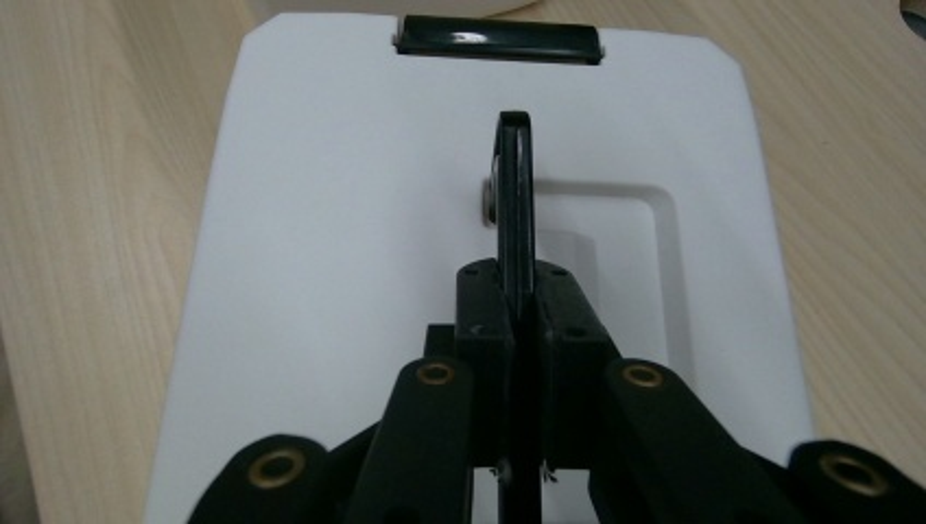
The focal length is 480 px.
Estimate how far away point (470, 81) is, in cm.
14.7
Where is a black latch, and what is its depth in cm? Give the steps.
Pixel: (499, 38)
Opposite edges: (396, 34), (601, 45)
Size in pixels = √((601 - 396)² + (45 - 34)²) = 205 px
Real size ≈ 6.6 cm
Distance = focal length × real size / size in pixels = 480 × 6.6 / 205 = 15.5 cm
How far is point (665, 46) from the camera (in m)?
0.161
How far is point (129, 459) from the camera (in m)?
0.182
